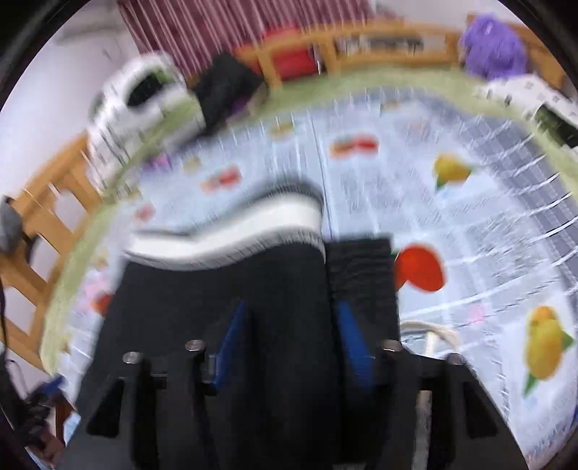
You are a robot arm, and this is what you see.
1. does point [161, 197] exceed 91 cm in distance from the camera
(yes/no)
no
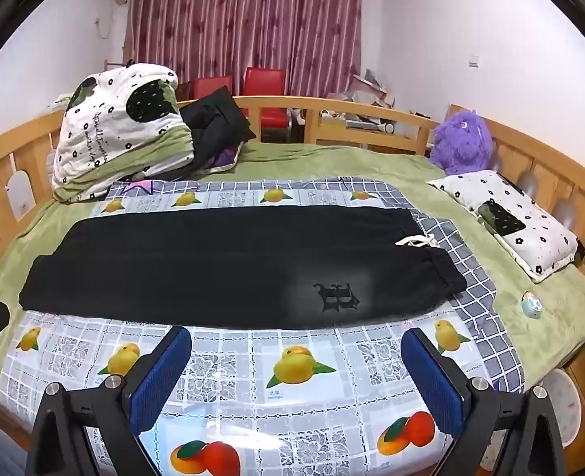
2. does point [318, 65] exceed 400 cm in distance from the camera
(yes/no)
no
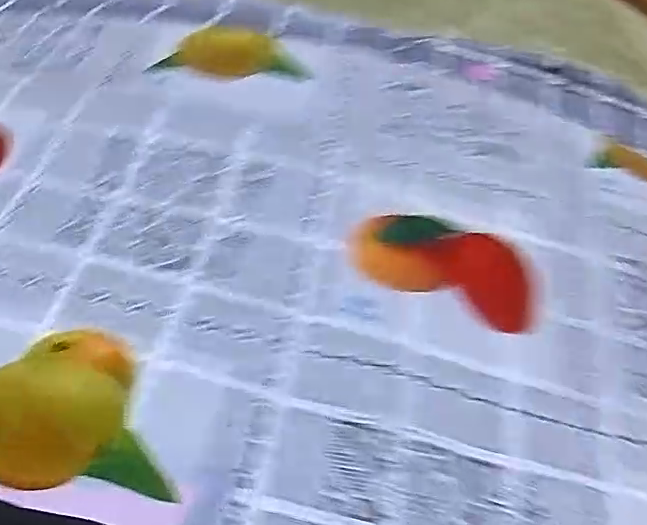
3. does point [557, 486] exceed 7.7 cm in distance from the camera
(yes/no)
yes
